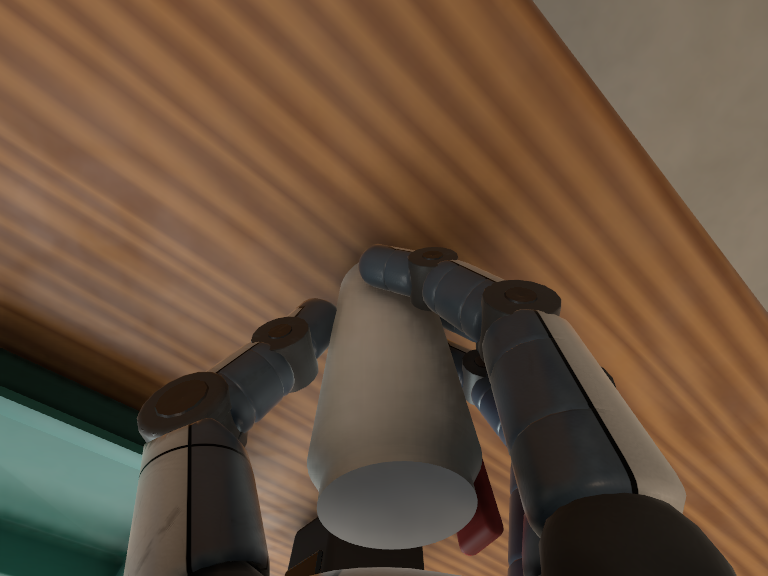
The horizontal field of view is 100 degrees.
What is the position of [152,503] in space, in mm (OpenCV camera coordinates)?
(-45, 41, 62)

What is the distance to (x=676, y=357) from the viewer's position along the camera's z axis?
17.4cm

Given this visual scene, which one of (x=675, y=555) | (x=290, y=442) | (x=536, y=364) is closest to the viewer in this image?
(x=675, y=555)

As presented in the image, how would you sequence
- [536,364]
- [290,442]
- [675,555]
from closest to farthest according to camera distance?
[675,555] → [536,364] → [290,442]

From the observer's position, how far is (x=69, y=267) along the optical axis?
15.2 centimetres

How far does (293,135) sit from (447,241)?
7.6 centimetres

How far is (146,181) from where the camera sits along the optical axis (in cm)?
13.3

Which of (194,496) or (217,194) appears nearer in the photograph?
(194,496)

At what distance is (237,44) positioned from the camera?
11.1 centimetres

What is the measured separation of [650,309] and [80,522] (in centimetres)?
42.2

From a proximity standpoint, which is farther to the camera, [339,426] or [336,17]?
[336,17]

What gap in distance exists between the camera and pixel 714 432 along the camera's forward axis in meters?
0.20

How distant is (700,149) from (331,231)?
117.0cm

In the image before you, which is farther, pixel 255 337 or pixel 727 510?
pixel 727 510

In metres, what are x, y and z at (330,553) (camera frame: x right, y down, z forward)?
(-0.035, 0.175, 0.213)

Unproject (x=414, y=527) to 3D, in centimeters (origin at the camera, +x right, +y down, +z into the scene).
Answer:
(0.7, 5.7, 7.7)

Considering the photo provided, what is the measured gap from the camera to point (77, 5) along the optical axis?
10.6cm

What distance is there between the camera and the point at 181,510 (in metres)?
0.06

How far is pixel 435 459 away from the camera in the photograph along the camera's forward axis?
0.218ft

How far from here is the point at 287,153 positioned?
0.13m

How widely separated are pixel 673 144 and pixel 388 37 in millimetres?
1102

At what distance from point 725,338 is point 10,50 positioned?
0.33 metres

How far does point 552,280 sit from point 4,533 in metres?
0.44
